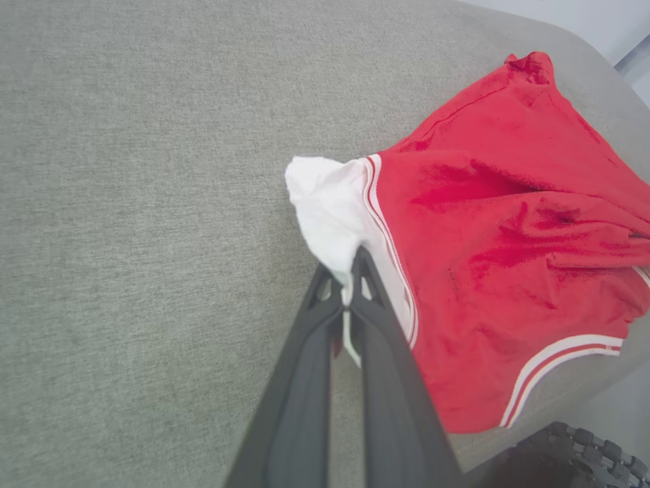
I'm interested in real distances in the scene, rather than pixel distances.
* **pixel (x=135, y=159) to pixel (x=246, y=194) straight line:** 7 cm
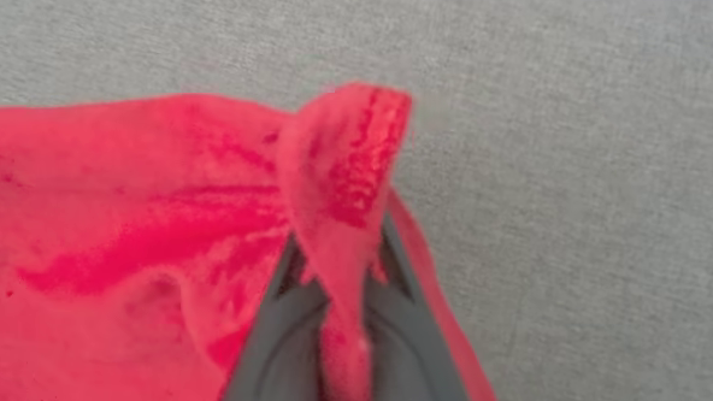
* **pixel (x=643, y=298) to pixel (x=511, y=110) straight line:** 9 cm
